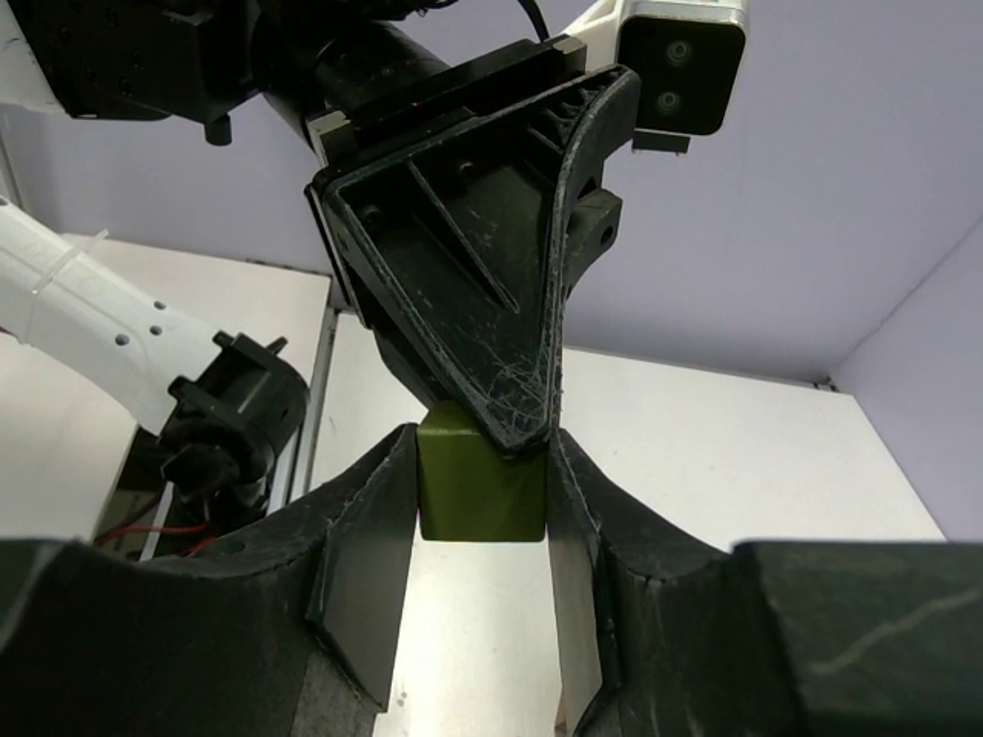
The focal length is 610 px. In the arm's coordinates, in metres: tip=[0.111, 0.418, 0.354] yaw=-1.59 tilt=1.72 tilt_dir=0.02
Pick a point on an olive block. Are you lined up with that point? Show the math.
Olive block: pixel (479, 495)
Where the gripper would land if lowered vertically: (481, 441)
Error right in the picture ≈ 0.001 m
Error up in the picture ≈ -0.014 m
Picture right, in the arm's axes = (cos(yaw), sin(yaw)) = (cos(-1.59), sin(-1.59)) = (-0.019, -1.000)
Picture up, in the arm's axes = (-sin(yaw), cos(yaw)) = (1.000, -0.019)
Move = error right × picture right + error up × picture up = 0.001 × (-0.019, -1.000) + (-0.014) × (1.000, -0.019) = (-0.014, -0.001) m
Target = tip + move = (0.111, 0.418) + (-0.014, -0.001) = (0.097, 0.417) m
Length of the move = √((-0.014)² + (-0.001)²) = 0.014 m
Lined up (within 0.02 m)? 0.014 < 0.02, so yes
